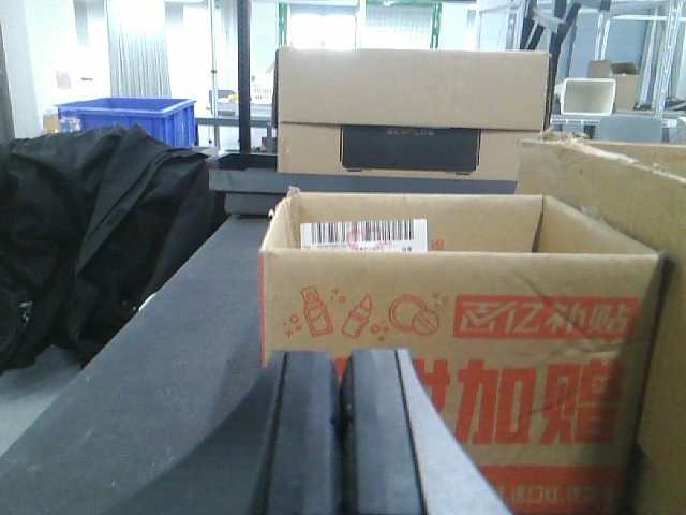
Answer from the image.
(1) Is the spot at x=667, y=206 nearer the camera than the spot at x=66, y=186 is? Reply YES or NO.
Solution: YES.
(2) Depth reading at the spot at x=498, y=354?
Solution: 257 mm.
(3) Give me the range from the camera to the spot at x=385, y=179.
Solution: 902 mm.
